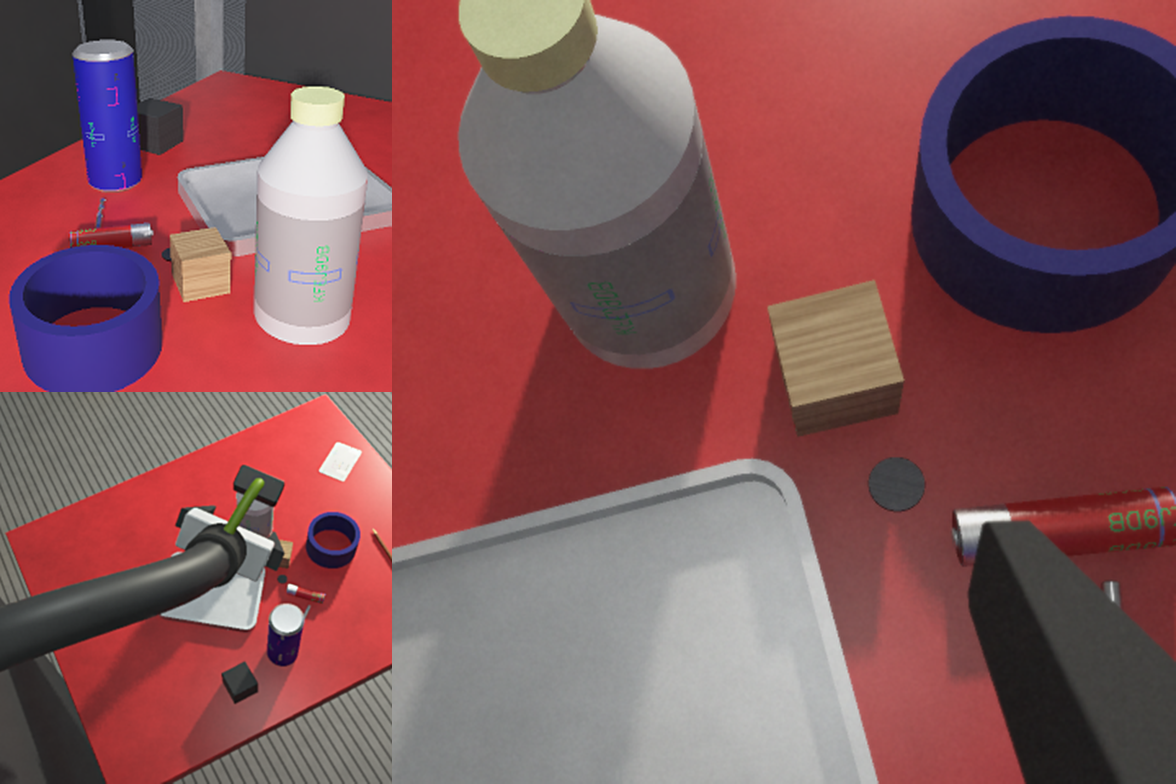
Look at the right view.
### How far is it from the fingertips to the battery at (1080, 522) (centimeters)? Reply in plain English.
The gap from the gripper tips to the battery at (1080, 522) is around 24.0 centimeters.

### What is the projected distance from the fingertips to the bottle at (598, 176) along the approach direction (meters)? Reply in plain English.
Depth-wise, along the approach, the bottle at (598, 176) lies in front of the fingers by 0.160 meters.

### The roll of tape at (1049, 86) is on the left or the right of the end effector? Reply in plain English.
Relative to my fingers, the roll of tape at (1049, 86) is on my right.

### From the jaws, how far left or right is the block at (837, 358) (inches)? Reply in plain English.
To be in line with the block at (837, 358), the fingertips should slide 2.5 inches to the right.

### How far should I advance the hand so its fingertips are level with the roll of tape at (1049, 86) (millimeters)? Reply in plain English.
In the pointing direction, the distance still to close between the jaws and the roll of tape at (1049, 86) is 271 millimeters.

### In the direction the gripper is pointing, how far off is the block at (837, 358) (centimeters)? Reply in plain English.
Along the tool axis, the block at (837, 358) sits beyond the tool tip by 19.4 centimeters.

